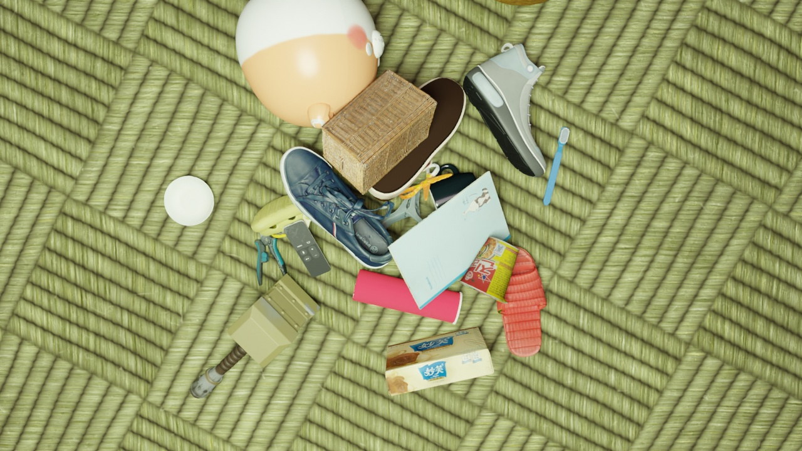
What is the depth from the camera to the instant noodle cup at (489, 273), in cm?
115.8
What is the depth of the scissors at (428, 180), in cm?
116.6
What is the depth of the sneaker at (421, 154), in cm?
117.1
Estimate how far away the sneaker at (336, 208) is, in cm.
109.1
